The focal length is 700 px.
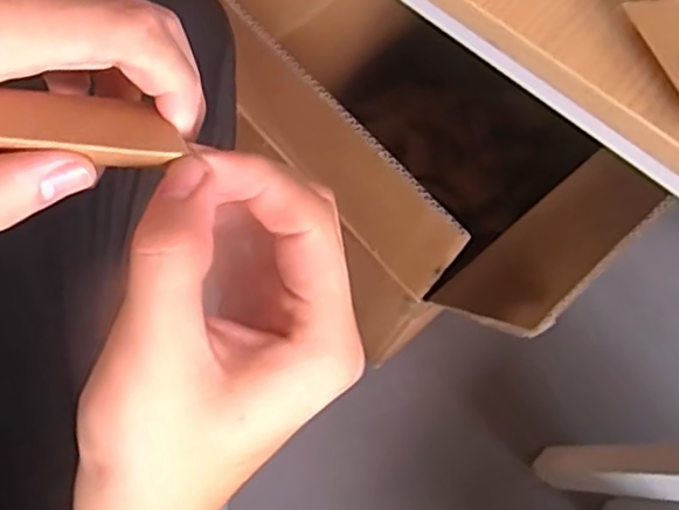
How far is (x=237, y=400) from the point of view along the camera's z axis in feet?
0.63

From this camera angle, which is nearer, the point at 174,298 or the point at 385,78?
the point at 174,298

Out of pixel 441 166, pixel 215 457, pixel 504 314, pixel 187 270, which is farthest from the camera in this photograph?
pixel 441 166

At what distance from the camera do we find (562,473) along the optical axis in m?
0.87

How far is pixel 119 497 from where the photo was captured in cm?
20.2

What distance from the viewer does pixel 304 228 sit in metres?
0.20

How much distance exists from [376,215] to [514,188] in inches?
17.37

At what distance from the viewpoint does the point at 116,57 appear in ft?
0.60

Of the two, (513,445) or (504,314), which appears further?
(513,445)

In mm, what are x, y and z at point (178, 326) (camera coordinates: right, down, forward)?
(-43, 19, 185)

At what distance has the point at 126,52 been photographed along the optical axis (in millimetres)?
182

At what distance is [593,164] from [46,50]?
0.59m

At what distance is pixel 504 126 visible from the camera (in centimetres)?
102.8

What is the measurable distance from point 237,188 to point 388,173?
33.3 centimetres

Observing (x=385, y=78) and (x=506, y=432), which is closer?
(x=385, y=78)

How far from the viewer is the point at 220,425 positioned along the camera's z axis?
19.4cm

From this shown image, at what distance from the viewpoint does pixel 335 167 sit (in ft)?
1.84

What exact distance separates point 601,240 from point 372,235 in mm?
185

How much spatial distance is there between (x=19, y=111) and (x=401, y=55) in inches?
33.15

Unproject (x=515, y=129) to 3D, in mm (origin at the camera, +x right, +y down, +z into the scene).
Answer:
(255, -185, 1035)

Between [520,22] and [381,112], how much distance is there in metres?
0.59

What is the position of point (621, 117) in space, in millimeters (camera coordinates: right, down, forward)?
(125, -62, 322)

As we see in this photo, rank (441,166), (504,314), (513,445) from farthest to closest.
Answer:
(513,445)
(441,166)
(504,314)
